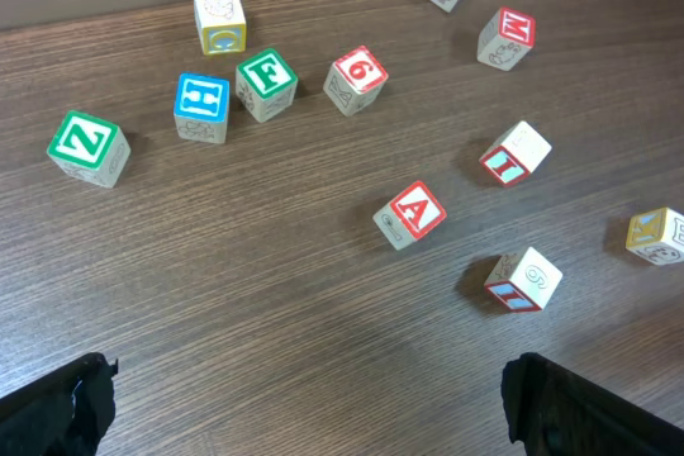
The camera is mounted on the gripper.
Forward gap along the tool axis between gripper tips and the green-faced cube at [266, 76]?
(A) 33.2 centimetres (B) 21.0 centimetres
(B) 21.0 centimetres
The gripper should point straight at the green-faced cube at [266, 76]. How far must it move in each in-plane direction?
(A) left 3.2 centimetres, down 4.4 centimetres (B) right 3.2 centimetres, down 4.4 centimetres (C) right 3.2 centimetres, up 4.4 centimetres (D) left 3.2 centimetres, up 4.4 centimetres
(D) left 3.2 centimetres, up 4.4 centimetres
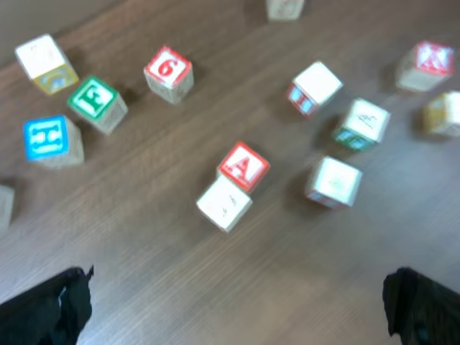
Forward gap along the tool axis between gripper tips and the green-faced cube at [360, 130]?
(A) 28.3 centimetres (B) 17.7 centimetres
(B) 17.7 centimetres
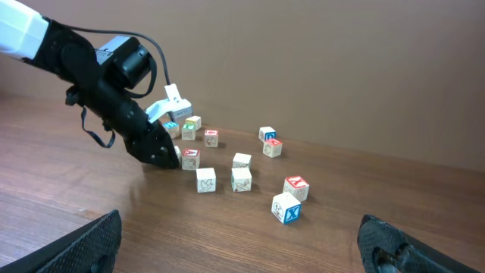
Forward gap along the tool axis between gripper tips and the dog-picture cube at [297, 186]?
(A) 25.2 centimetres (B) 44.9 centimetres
(A) 25.2 centimetres
